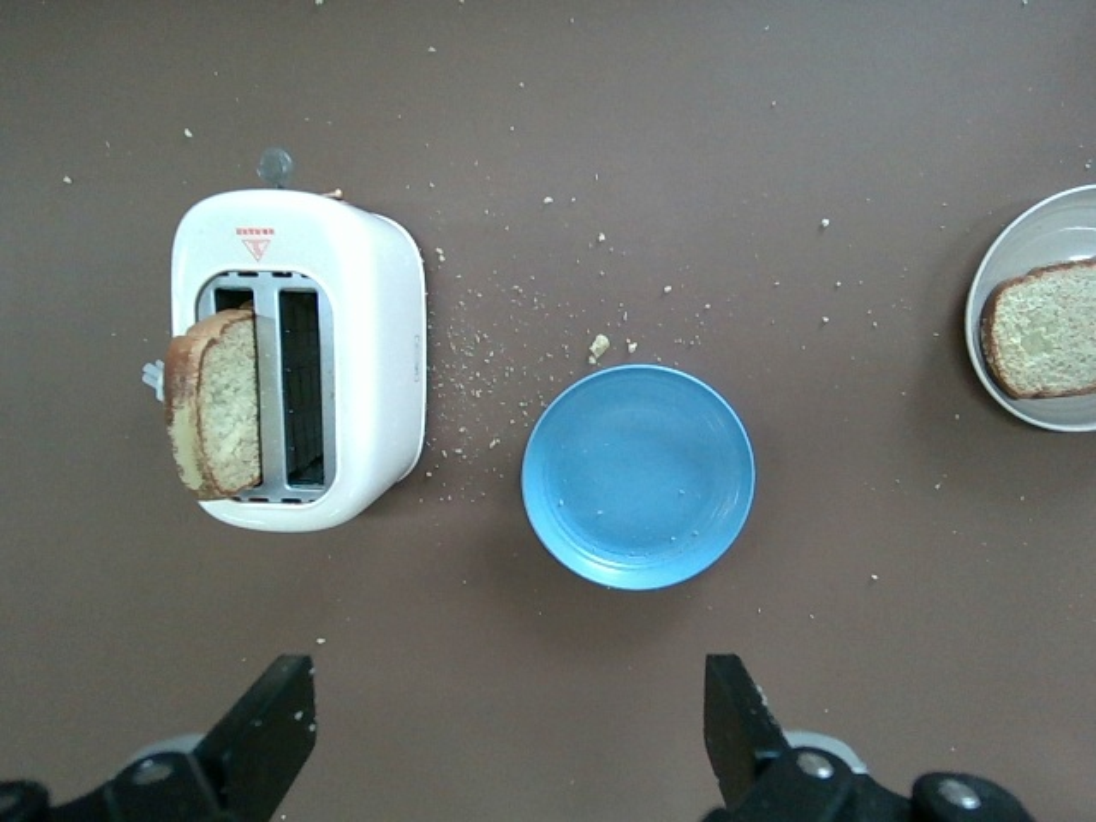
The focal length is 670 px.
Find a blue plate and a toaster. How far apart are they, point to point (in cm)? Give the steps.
Blue plate: at (637, 476), depth ≈ 58.4 cm
Toaster: at (353, 360), depth ≈ 41.7 cm
Offset across the image ≈ 21.8 cm
Depth offset = 58.4 − 41.7 = 16.7 cm
Total distance = √(offset across the image² + depth offset²) = √(21.8² + 16.7²) = 27.5 cm
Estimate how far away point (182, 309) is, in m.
0.414
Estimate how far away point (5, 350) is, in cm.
58.7
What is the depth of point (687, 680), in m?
0.620
